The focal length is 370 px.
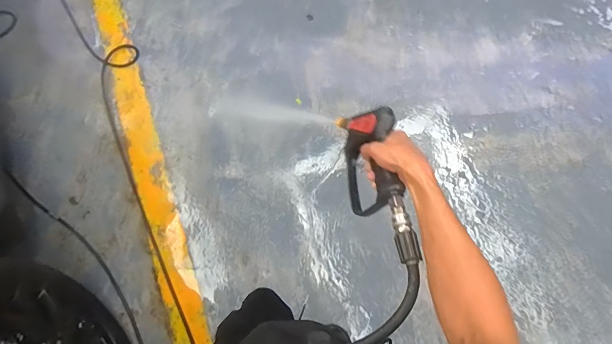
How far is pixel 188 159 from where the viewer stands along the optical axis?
69.81 inches

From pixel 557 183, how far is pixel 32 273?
2.091m

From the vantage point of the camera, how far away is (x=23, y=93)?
6.371ft

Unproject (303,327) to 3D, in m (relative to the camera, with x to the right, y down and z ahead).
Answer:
(-0.004, 0.290, 0.680)

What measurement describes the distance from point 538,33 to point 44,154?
249.2 centimetres

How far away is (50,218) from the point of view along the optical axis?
1.695 m

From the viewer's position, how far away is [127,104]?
1935 millimetres

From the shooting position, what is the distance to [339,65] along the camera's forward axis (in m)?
1.842

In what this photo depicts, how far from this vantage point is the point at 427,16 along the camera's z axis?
188.1 centimetres

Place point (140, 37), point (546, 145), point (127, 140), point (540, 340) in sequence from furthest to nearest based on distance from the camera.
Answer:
point (140, 37) → point (127, 140) → point (546, 145) → point (540, 340)

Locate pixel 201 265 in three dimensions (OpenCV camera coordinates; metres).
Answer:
(-0.454, 0.407, 1.591)

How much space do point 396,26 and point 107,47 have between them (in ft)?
5.097

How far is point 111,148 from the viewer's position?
1817 mm

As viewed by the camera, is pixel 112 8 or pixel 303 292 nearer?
pixel 303 292

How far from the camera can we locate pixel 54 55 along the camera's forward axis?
2033 millimetres

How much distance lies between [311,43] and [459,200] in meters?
1.073

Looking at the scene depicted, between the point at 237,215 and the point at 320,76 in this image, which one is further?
the point at 320,76

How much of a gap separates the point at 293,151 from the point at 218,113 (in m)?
0.452

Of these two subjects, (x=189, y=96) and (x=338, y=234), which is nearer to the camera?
(x=338, y=234)

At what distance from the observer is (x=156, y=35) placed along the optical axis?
2.005 m

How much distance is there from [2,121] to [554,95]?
105.69 inches

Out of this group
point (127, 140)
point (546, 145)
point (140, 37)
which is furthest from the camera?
point (140, 37)

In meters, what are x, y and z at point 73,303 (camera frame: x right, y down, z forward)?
(-0.865, 0.488, 1.358)
